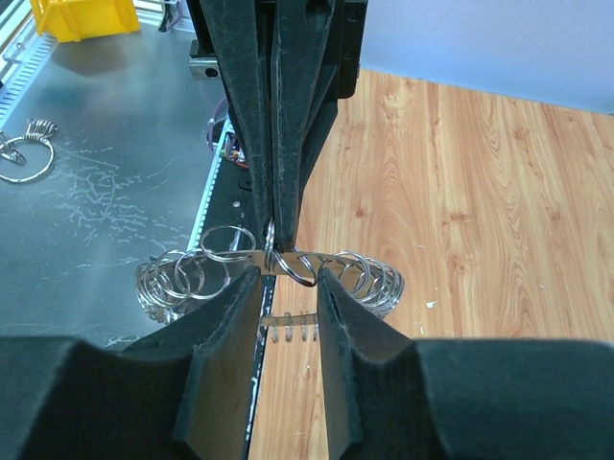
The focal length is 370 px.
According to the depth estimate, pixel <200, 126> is 63.8 cm from the camera.
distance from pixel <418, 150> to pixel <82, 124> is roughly 57.7 cm
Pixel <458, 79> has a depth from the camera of 81.7 cm.
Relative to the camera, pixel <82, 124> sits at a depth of 60.9 cm.
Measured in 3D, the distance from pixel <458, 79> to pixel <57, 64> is 79.9 cm.
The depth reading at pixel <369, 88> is 73.7 cm.
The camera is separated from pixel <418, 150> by 67.5 cm.
